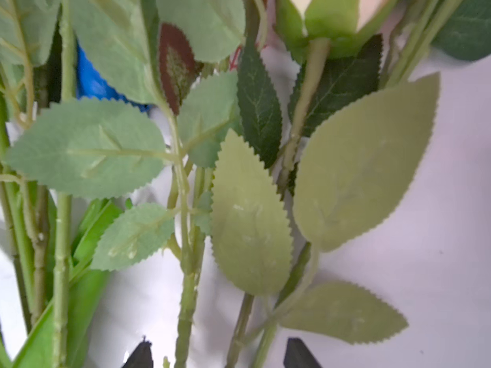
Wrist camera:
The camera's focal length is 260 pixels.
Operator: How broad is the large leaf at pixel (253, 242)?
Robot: 25 mm
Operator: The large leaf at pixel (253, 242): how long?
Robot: 51 mm
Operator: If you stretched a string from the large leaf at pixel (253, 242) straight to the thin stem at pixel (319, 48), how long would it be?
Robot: 64 mm
